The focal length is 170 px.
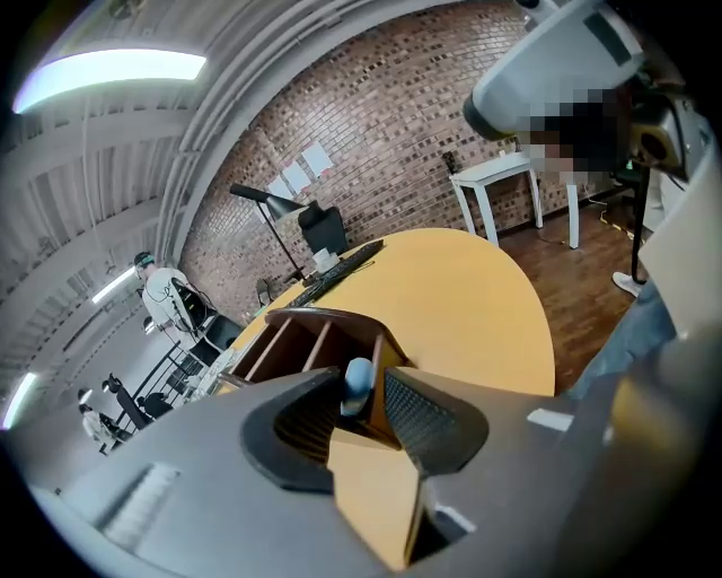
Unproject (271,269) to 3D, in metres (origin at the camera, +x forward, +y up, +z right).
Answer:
(2.363, 0.265, -1.330)

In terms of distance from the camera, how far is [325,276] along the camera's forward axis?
62.6 centimetres

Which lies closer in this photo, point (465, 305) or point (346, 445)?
point (346, 445)

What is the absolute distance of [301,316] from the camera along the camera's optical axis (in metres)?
0.191

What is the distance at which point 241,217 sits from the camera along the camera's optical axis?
1.962m

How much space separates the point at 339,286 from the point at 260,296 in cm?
260.9

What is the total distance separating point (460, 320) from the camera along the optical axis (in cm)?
19.9

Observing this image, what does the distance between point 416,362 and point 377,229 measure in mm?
1695

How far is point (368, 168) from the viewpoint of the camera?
1.403 m

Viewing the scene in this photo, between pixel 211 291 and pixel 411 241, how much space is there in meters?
4.480

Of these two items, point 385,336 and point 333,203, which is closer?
point 385,336

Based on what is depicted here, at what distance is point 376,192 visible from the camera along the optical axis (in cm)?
151.7

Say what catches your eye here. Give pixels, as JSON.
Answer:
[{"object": "utility knife", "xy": [357, 377]}]

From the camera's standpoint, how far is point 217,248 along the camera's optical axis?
2402mm

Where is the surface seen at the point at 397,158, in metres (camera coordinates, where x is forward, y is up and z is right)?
(1.302, 1.157, 0.334)

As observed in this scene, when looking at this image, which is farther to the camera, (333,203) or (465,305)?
(333,203)

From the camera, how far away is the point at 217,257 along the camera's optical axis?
8.291 ft

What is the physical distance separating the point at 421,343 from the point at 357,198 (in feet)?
5.527
